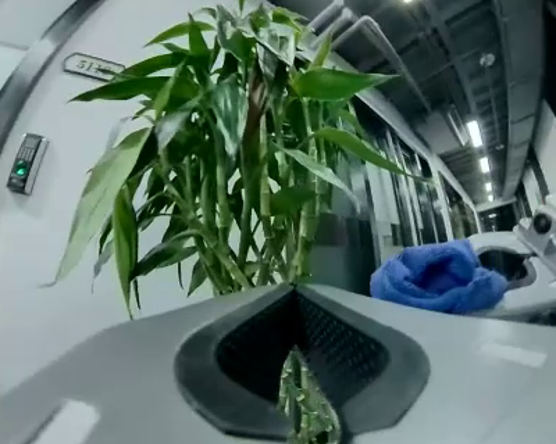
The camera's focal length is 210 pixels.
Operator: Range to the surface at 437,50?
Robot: 151 centimetres
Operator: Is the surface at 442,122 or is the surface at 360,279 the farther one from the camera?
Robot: The surface at 442,122
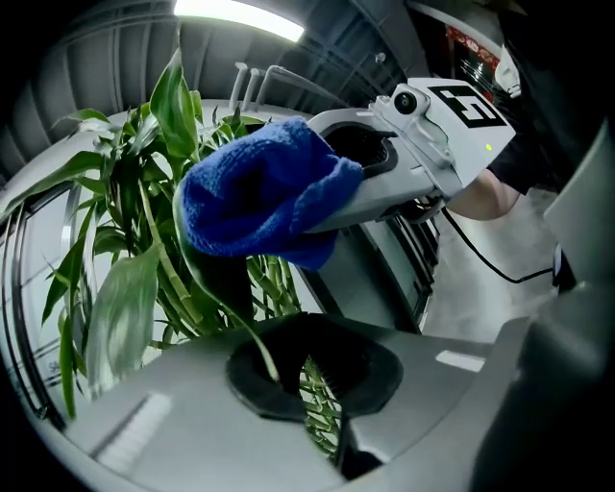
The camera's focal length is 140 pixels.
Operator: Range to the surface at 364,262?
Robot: 117 centimetres
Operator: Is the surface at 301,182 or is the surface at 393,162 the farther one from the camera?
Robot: The surface at 393,162
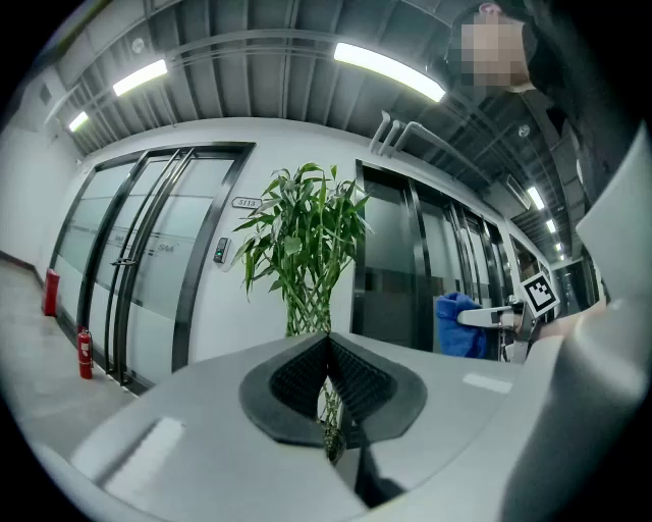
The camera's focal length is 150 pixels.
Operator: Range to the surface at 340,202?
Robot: 71 centimetres
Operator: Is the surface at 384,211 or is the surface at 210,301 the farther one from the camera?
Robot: The surface at 384,211
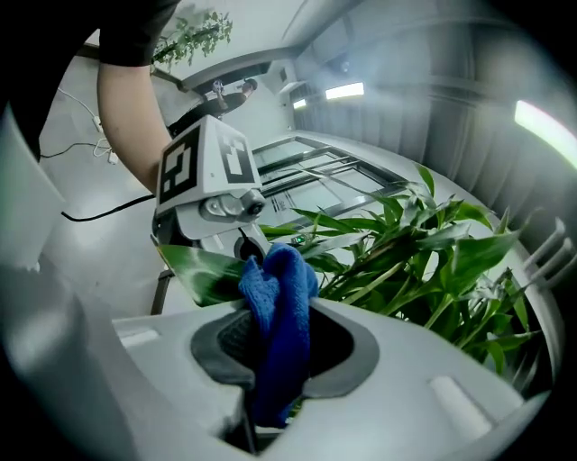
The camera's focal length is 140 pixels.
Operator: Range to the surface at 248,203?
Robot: 12 centimetres
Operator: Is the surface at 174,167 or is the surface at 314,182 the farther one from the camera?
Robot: The surface at 314,182
